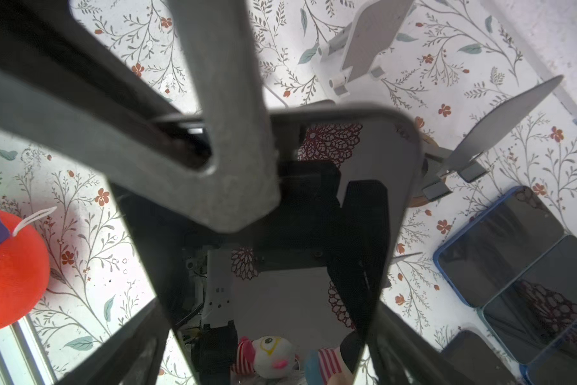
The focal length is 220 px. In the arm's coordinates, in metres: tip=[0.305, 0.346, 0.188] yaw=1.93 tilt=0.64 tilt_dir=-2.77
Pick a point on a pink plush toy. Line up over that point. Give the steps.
Pink plush toy: pixel (266, 356)
Where the gripper would land: (264, 309)
Error right in the image ≈ 0.000 m
Error up in the image ≈ -0.014 m
Image right, in the arm's axes = (cos(yaw), sin(yaw)) = (cos(1.93), sin(1.93)) = (-0.352, 0.936)
Image up, in the arm's axes = (-sin(yaw), cos(yaw)) = (-0.936, -0.352)
Move = error right × image right + error up × image up = 0.000 × (-0.352, 0.936) + (-0.014) × (-0.936, -0.352) = (0.013, 0.005) m
New position = tip + move = (0.305, 0.346) + (0.013, 0.005) = (0.318, 0.351) m
Distance to move = √(0.013² + 0.005²) = 0.014 m
Lined up to begin with (within 0.02 m)? 0.014 < 0.02, so yes
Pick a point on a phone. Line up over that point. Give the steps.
Phone: pixel (509, 235)
Where the gripper would land: (264, 309)
Error right in the image ≈ 0.289 m
Error up in the image ≈ 0.022 m
Image right, in the arm's axes = (cos(yaw), sin(yaw)) = (cos(1.93), sin(1.93)) = (-0.352, 0.936)
Image up, in the arm's axes = (-sin(yaw), cos(yaw)) = (-0.936, -0.352)
Move = error right × image right + error up × image up = 0.289 × (-0.352, 0.936) + 0.022 × (-0.936, -0.352) = (-0.122, 0.263) m
New position = tip + move = (0.305, 0.346) + (-0.122, 0.263) = (0.183, 0.609) m
Distance to move = √((-0.122)² + 0.263²) = 0.290 m
Lined up to begin with (within 0.02 m)? 0.290 ≥ 0.02, so no
